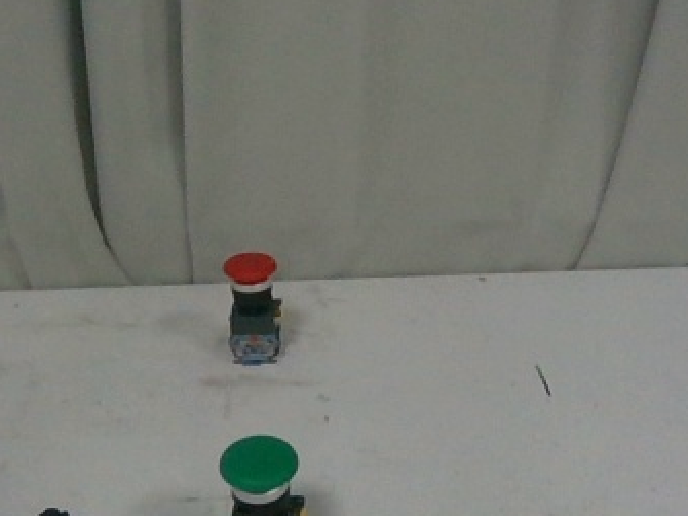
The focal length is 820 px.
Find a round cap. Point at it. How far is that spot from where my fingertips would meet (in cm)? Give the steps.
Where the fingertips would meet: pixel (373, 512), depth ≈ 10.0 cm
Round cap: pixel (259, 463), depth ≈ 39.9 cm
Ahead = object depth − fingertip depth = 39.9 − 10.0 = 29.9 cm
Right of the fingertips ≈ -3.2 cm
Down from the fingertips ≈ 4.3 cm
Straight-line distance = √(ahead² + right² + down²) = √(29.9² + (-3.2)² + 4.3²) = 30.4 cm
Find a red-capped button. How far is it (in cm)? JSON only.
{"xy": [247, 268], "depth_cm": 58.4}
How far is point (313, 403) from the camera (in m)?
0.570
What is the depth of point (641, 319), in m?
0.655
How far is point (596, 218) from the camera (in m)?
0.694
